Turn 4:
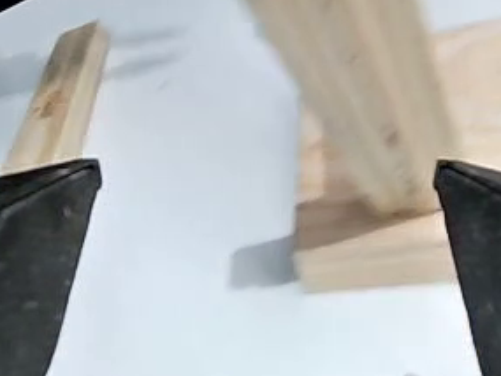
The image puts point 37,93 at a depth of 38.0 cm.
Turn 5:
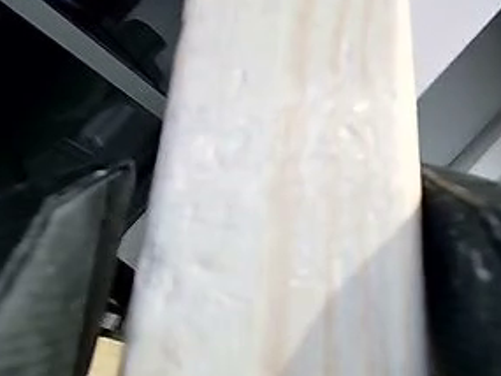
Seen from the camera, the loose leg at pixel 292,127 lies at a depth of 8.2 cm.
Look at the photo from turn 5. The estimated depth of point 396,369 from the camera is 7.1 cm.
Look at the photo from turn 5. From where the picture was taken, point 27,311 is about 6.4 cm away.
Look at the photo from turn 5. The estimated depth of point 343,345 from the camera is 7.1 cm.
